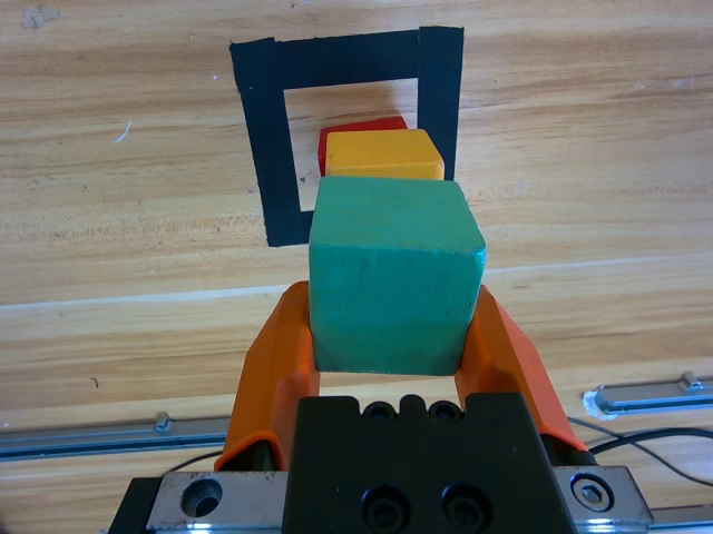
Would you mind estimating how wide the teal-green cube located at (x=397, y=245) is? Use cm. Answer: I'd say 3.9 centimetres.
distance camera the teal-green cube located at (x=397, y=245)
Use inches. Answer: Around 3.8 inches.
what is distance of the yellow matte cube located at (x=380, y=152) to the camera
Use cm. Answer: About 14.8 centimetres from the camera.
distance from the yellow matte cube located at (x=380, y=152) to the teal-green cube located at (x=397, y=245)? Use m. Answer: About 0.062 metres.
